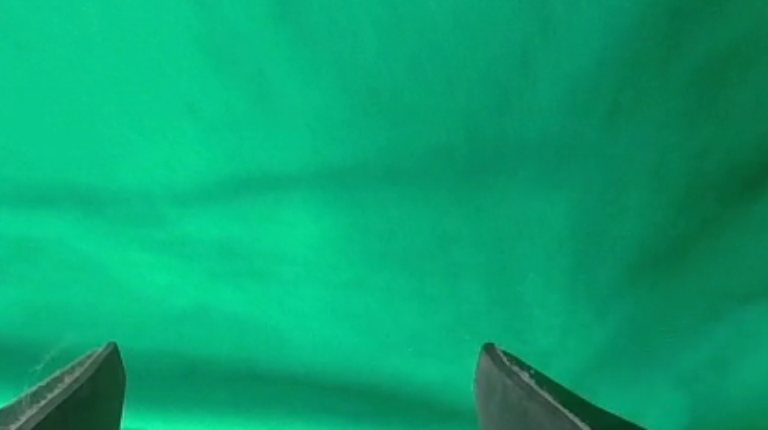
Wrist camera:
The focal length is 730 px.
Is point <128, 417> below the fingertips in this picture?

yes

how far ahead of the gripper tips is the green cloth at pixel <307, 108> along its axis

0.081 metres

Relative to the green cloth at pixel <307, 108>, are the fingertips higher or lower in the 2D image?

lower

